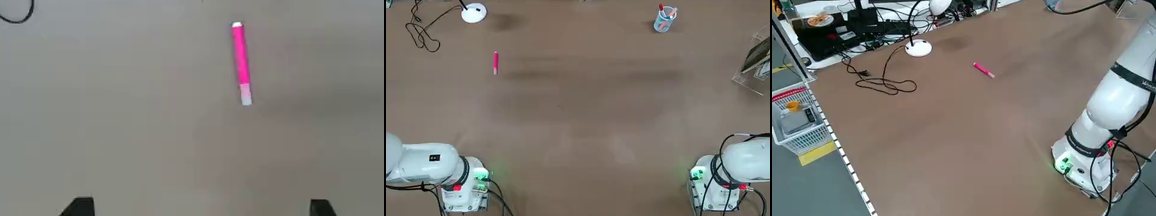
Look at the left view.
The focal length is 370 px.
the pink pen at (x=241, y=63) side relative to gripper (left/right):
right
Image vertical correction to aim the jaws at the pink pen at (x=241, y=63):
up
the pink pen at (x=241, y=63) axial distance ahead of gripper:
17 inches
